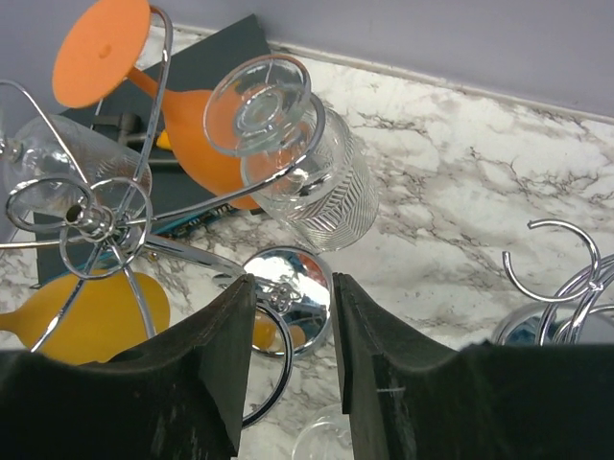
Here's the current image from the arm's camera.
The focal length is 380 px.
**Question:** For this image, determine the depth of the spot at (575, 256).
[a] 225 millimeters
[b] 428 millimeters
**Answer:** b

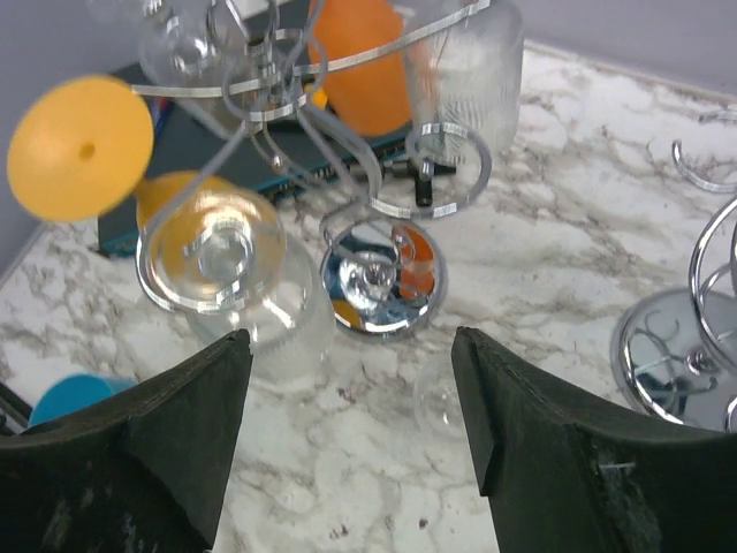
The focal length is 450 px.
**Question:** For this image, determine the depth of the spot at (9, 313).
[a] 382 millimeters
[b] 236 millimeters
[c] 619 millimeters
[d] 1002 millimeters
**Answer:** c

